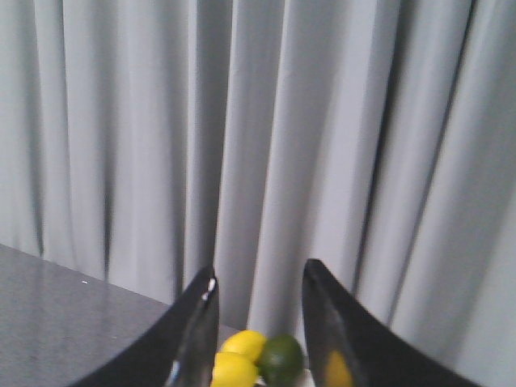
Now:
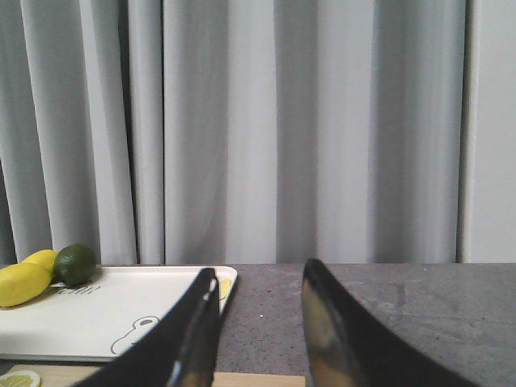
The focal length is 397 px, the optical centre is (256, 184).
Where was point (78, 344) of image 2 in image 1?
out of view
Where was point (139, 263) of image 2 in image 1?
hidden
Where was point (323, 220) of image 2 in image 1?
out of view
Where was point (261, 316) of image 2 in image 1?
out of view
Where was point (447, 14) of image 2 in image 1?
out of view
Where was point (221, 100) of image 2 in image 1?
[512, 192]
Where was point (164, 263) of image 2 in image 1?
hidden
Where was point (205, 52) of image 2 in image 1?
[506, 126]
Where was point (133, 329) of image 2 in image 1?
out of view
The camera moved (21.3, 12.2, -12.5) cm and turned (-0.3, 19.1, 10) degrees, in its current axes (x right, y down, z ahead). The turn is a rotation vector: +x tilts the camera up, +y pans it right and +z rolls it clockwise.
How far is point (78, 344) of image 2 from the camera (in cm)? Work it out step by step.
Match in image 1: out of view, so can't triangulate
Depth by eye: about 51.1 cm
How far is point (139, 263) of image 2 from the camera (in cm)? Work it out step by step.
Match in image 1: hidden, so can't triangulate
Depth by eye: about 80.1 cm
